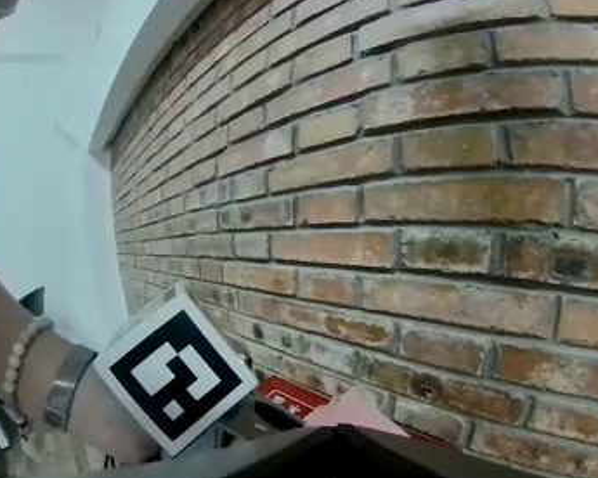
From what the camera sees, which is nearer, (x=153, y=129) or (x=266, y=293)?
(x=266, y=293)

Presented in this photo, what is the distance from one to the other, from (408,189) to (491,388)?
26.3 centimetres

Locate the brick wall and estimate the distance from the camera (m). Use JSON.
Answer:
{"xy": [565, 179], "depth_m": 0.181}

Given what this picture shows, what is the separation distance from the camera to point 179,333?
12.7 cm

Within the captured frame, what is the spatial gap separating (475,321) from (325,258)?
228mm

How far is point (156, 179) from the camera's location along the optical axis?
89.7 centimetres

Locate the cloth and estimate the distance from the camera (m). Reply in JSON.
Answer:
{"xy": [361, 411], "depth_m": 0.183}

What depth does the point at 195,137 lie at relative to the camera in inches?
26.78

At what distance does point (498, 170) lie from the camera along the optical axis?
229 mm

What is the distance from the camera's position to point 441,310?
272mm

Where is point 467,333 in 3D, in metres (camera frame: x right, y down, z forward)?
(0.193, 0.102, 0.248)

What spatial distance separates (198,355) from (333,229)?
0.289 metres

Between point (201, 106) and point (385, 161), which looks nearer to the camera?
point (385, 161)

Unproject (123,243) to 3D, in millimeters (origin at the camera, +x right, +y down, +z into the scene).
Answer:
(-981, -14, 1384)

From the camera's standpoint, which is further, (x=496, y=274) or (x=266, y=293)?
(x=266, y=293)

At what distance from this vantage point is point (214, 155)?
611 millimetres

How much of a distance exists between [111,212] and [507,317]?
77.21 inches

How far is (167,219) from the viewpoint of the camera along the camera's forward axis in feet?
2.770

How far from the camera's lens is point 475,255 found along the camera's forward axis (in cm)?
24.5
